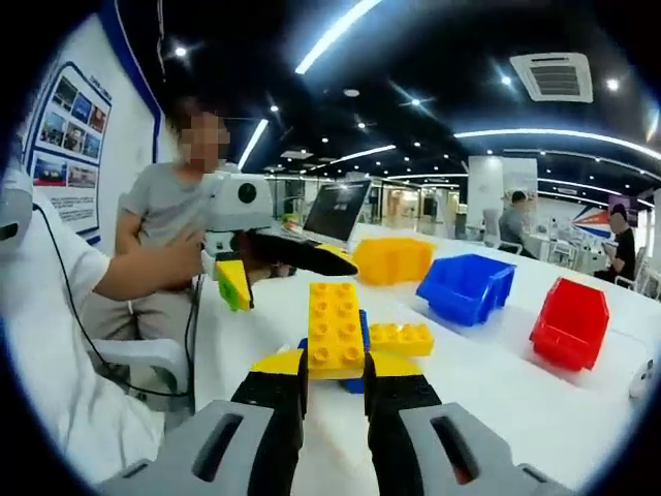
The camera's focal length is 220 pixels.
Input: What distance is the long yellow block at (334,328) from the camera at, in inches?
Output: 4.6 in.
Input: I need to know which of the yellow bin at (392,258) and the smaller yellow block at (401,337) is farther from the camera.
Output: The yellow bin.
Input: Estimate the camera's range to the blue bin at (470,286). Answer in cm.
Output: 36.9 cm.
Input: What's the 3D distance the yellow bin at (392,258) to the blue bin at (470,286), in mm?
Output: 172 mm.
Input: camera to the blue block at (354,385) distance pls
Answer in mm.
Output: 162 mm.
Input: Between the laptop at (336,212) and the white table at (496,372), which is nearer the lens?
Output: The white table.
